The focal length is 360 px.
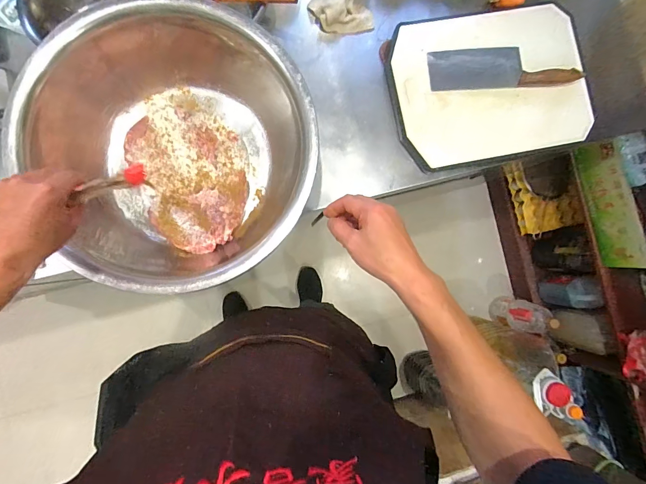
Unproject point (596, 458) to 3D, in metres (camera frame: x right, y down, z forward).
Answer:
(0.649, 0.513, 0.883)

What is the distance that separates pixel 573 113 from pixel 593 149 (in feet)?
1.352

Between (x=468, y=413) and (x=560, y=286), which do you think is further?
(x=560, y=286)

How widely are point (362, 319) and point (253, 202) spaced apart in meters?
0.859

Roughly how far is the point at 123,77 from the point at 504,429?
72.3 cm

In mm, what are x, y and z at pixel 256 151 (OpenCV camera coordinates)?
(-125, -171, 656)

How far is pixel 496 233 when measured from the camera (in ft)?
4.744

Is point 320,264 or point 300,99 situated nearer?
point 300,99

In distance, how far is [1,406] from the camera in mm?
1265

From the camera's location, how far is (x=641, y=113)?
2.529 ft

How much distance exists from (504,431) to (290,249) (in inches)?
43.47

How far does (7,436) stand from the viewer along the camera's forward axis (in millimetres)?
1298

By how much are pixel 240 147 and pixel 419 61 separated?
38.0 centimetres

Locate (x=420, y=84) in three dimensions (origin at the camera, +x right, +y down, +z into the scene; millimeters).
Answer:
(185, -301, 678)

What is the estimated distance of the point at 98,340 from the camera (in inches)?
51.84

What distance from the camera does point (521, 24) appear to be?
2.348ft

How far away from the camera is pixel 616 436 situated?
1.228 metres

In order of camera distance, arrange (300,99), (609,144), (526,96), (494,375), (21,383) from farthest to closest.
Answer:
(21,383)
(609,144)
(526,96)
(300,99)
(494,375)

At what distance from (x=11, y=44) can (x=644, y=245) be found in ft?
4.865

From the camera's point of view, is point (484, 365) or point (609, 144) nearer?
point (484, 365)

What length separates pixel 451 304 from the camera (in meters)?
0.382

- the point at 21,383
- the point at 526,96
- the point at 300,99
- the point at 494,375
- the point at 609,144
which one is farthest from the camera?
the point at 21,383

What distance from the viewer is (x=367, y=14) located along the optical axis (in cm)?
68.0
